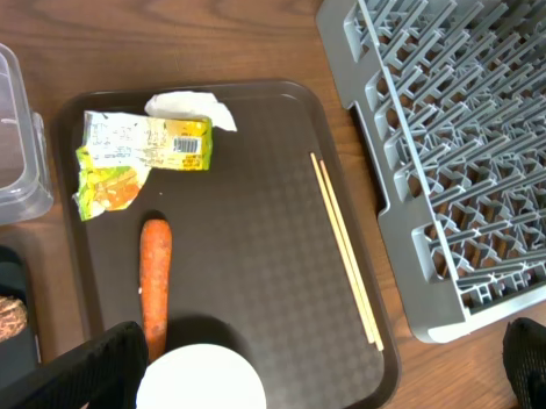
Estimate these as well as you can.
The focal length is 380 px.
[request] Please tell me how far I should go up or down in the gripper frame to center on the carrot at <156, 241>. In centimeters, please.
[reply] 12.0 centimeters down.
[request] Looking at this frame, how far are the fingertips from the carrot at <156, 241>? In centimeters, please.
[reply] 31.8 centimeters.
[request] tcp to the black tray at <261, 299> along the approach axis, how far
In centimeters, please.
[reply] 25.4 centimeters.
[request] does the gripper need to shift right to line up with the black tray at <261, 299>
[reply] Nope.
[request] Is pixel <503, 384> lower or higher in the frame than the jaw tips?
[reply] Lower.
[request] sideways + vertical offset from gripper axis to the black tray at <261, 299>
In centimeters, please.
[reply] 7.0 centimeters left, 20.1 centimeters down.
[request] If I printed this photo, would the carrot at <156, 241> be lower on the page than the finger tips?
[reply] Nope.
